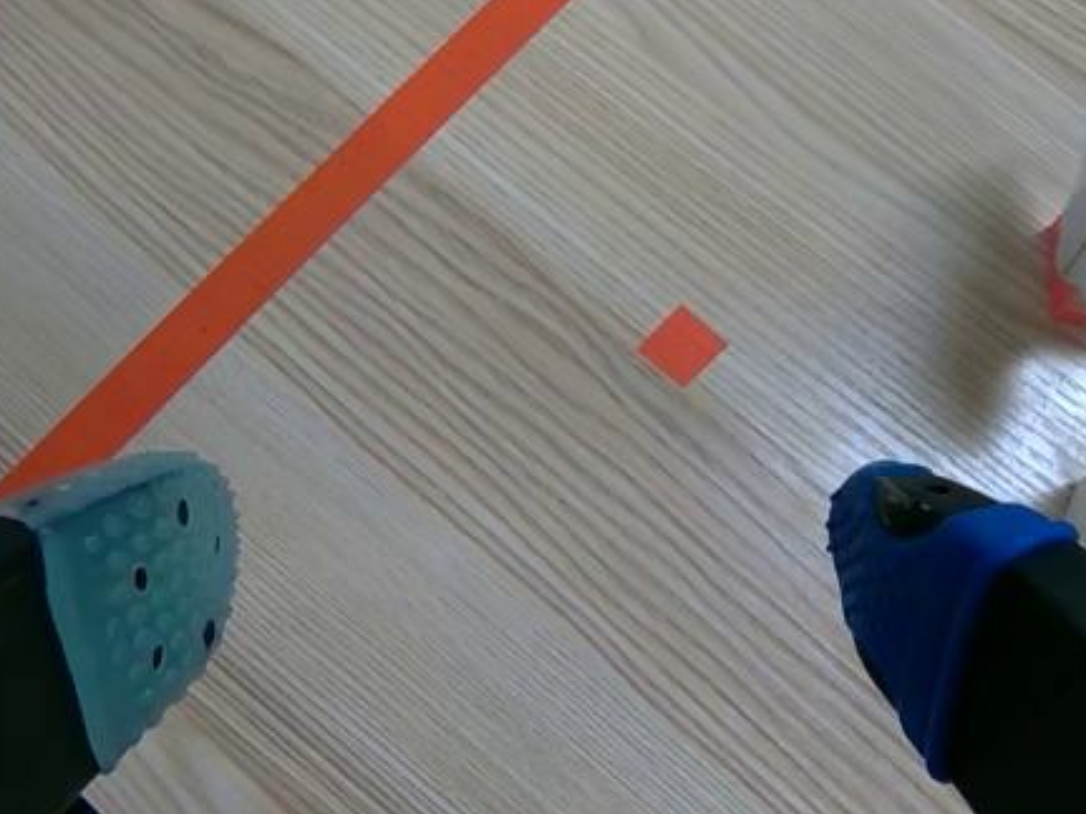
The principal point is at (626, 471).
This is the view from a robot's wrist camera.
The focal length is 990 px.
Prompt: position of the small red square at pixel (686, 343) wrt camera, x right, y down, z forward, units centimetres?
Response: (1.9, -4.0, 31.0)

